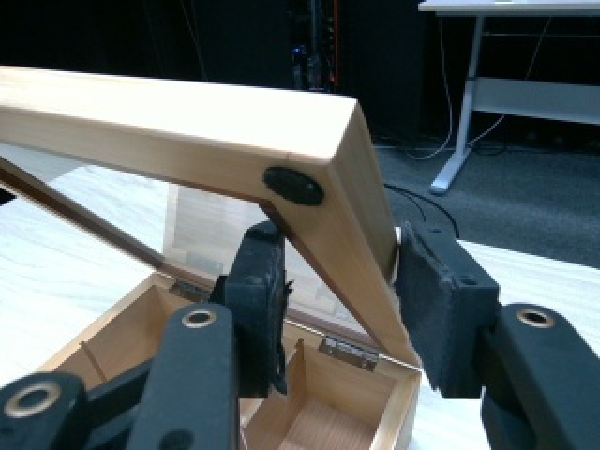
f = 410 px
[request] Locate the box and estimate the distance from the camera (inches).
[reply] (323, 394), 12 inches
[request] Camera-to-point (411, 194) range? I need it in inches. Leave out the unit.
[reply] 71
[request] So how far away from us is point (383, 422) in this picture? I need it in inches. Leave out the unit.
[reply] 8
